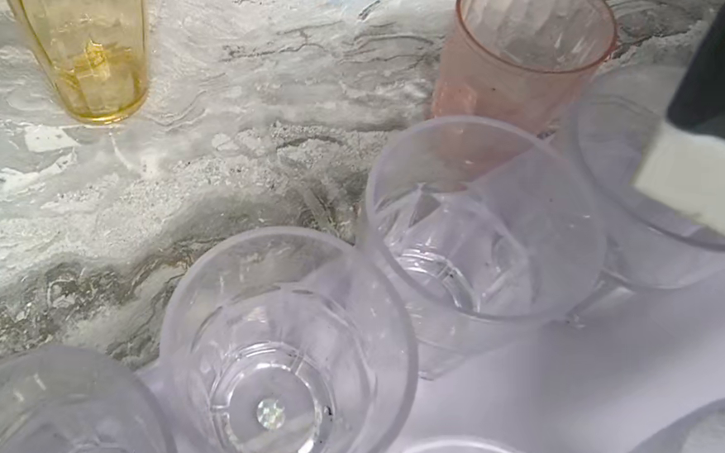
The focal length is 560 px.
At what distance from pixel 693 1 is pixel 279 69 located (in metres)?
0.289

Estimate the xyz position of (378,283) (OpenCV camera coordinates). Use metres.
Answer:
(0.003, 0.018, 0.199)

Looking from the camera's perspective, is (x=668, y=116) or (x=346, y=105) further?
(x=346, y=105)

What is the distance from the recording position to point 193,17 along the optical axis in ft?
1.249

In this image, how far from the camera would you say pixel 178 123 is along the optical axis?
1.090 feet

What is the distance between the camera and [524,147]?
24.6cm

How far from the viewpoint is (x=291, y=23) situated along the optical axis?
15.46 inches

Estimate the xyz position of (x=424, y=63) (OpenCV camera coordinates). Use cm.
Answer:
(3.5, -9.9, 39.1)

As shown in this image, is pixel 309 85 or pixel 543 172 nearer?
pixel 543 172

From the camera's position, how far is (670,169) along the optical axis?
15.3 centimetres

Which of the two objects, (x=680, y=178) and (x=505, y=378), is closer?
(x=680, y=178)

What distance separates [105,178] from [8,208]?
5.8 centimetres

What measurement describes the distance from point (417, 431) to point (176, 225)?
0.518 feet

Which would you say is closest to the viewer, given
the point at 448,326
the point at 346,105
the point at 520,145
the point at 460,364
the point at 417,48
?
the point at 448,326

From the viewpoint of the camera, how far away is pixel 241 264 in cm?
20.5

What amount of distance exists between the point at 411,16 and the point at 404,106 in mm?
79

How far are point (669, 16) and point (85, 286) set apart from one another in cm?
41.5

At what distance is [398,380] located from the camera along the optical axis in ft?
0.621

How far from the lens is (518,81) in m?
0.290

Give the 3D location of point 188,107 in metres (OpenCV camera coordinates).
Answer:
(-0.111, -0.072, 0.341)

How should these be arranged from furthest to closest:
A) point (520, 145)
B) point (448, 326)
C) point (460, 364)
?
point (460, 364) → point (520, 145) → point (448, 326)

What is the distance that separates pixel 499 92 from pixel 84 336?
232 mm

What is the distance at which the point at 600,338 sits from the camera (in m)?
0.308
